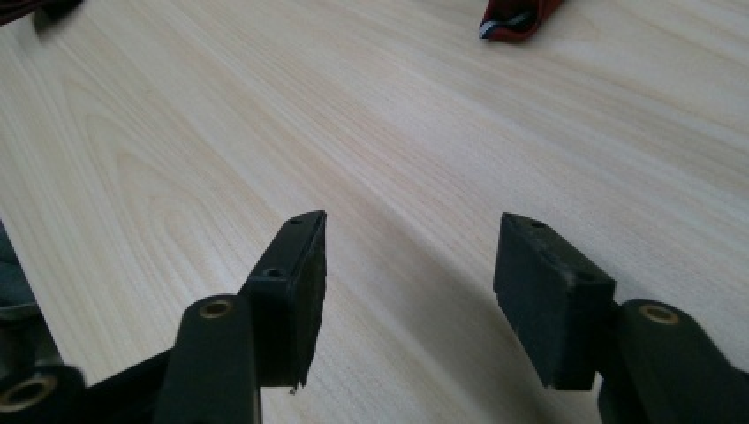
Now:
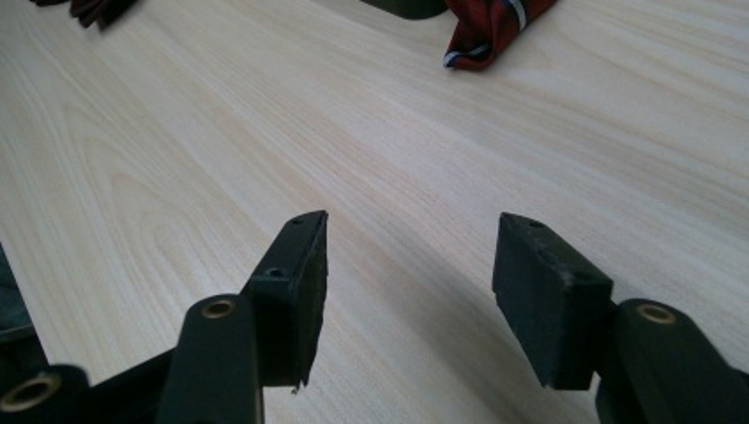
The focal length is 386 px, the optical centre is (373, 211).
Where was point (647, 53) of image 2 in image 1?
[715, 22]
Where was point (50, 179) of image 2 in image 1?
[51, 158]
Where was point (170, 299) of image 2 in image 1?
[184, 289]
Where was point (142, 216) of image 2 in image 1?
[150, 200]
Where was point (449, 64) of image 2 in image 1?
[485, 35]
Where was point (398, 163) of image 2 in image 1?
[428, 145]
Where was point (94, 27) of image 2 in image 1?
out of view
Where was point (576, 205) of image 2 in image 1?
[630, 195]
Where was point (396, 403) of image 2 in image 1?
[431, 407]
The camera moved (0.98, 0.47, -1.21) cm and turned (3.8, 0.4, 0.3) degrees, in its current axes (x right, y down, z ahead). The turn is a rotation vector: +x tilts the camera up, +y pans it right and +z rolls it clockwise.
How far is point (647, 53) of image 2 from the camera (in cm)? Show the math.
Same point in image 1: (715, 22)
Lens distortion: small
Corrected for the turn = (715, 22) rotated by (-3.8, -0.4, -0.3) degrees = (699, 52)
Parallax in x = 699 - 647 = 52 px
Pixels from centre = 699 - 373 = 326 px
Depth = (focal length * move right - pixels from centre * move ahead) / parallax = (386 * 0.98 - 326 * (-1.21)) / 52 = (378.28 - (-394.46)) / 52 = 772.74 / 52 = 14.9 cm
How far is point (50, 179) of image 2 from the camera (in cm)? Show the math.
Same point in image 1: (51, 158)
Lens distortion: small
Corrected for the turn = (51, 158) rotated by (-3.8, -0.4, -0.3) degrees = (48, 185)
Parallax in y = 185 - 179 = 6 px, too small to triangulate
Depth ≈ 22.2 cm
